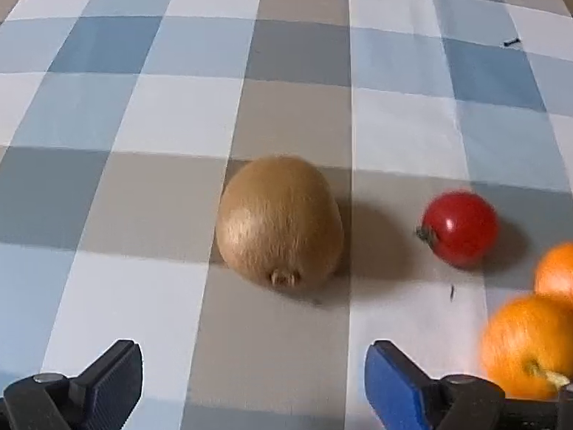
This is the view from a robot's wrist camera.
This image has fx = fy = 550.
Question: Tell me if the brown kiwi at pixel (278, 233) is wider than 3 cm. (Y/N)
Answer: Y

